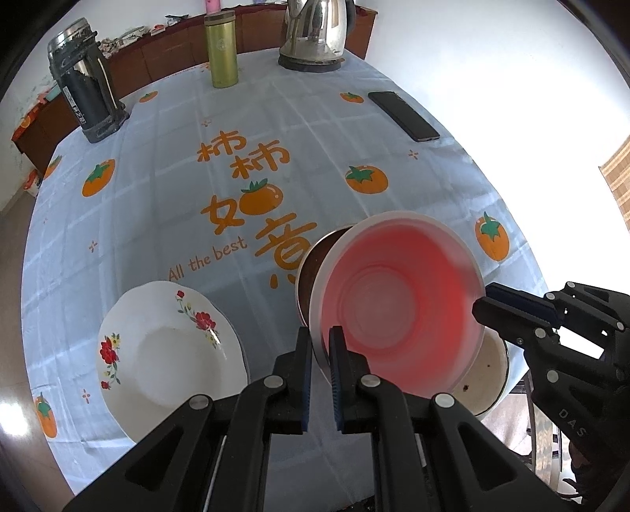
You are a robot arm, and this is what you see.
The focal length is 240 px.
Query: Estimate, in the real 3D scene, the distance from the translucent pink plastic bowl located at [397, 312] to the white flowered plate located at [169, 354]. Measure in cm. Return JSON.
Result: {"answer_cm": 22.0}
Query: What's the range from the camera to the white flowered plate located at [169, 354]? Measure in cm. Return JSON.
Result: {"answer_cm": 20.4}
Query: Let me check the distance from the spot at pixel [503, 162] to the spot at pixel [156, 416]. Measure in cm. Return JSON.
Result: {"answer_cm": 186.2}
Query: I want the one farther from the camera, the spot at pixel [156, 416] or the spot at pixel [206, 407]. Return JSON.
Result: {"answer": "spot at pixel [156, 416]"}
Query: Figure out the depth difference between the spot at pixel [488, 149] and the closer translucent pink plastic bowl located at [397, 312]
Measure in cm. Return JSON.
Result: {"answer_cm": 99.9}
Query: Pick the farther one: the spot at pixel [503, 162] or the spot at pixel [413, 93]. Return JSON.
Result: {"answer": "spot at pixel [413, 93]"}
